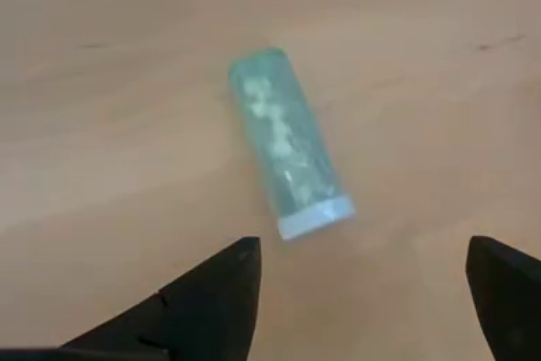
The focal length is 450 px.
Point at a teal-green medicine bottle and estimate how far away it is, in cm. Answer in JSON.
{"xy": [311, 203], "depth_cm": 15.1}
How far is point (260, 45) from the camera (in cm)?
17.2
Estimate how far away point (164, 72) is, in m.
0.164
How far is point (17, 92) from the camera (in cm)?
15.5
